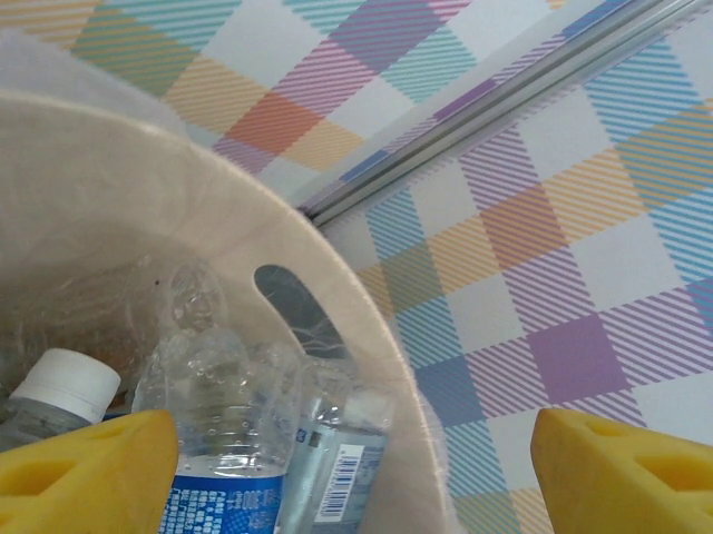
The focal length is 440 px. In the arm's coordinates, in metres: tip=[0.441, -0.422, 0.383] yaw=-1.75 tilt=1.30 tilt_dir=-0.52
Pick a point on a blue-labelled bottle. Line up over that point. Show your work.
Blue-labelled bottle: pixel (217, 445)
Going straight down, the gripper lands at: (181, 482)
Gap right in the image ≈ 0.008 m
Gap up in the image ≈ 0.012 m
Image right, in the arm's axes = (cos(yaw), sin(yaw)) = (cos(-1.75), sin(-1.75)) = (-0.178, -0.984)
Image up, in the arm's axes = (-sin(yaw), cos(yaw)) = (0.984, -0.178)
Move = gap right * image right + gap up * image up = 0.008 * (-0.178, -0.984) + 0.012 * (0.984, -0.178) = (0.010, -0.010) m
New position = tip + move = (0.441, -0.422) + (0.010, -0.010) = (0.451, -0.432) m
Distance to move = sqrt(0.010^2 + (-0.010)^2) = 0.014 m
Already lined up (within 0.02 m)? 0.014 < 0.02, so yes
